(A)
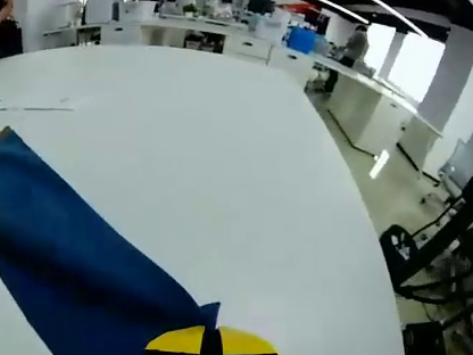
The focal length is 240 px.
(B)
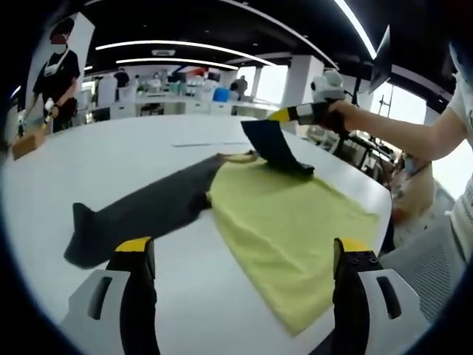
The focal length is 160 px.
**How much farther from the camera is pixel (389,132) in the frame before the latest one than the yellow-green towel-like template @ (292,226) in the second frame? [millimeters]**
2081 mm

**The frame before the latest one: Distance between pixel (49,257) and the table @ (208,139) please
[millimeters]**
roughly 231 mm

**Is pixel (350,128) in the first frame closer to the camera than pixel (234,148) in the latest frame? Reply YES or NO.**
NO

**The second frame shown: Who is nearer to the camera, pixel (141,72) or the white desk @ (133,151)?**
the white desk @ (133,151)

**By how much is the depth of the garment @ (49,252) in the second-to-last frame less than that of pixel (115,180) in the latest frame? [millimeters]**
133 mm

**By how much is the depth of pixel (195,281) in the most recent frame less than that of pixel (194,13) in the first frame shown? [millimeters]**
4076 mm

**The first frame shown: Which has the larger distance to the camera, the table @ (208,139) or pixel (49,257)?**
the table @ (208,139)

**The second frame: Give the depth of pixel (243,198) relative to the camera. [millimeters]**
roughly 297 mm

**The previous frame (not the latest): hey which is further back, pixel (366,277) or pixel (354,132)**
pixel (354,132)

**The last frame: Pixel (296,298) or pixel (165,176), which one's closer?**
pixel (296,298)

